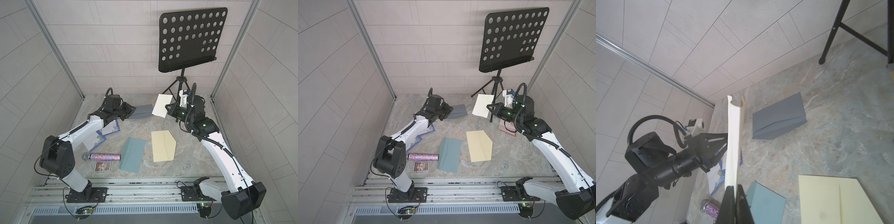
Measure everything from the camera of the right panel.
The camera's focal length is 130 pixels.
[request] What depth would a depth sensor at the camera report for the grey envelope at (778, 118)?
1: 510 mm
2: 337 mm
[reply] 1
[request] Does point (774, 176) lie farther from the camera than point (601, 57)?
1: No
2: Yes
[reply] 1
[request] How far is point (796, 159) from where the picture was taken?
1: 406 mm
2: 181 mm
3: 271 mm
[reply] 1
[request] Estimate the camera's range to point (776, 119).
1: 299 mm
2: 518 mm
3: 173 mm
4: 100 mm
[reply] 2
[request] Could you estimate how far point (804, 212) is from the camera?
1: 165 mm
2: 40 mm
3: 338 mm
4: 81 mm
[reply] 3
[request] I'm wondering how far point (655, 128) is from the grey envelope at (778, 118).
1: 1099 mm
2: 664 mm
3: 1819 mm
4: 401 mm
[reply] 2
